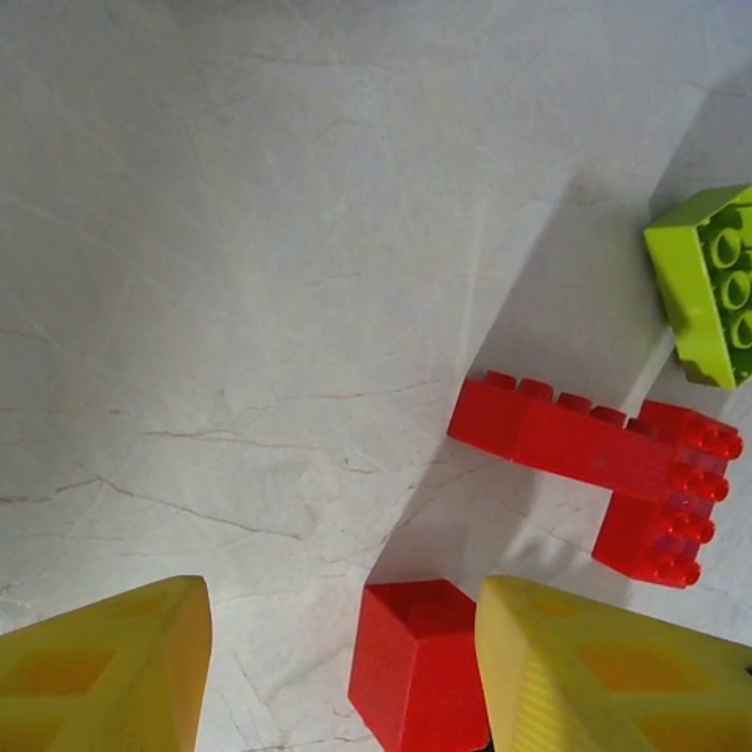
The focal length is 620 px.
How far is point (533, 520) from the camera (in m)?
0.216
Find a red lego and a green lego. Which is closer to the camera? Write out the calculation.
Red lego: pixel (417, 697), depth ≈ 16.5 cm
Green lego: pixel (707, 246), depth ≈ 20.5 cm
Depths: 16.5 < 20.5
Closer: red lego
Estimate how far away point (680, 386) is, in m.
0.237
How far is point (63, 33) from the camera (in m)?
0.136
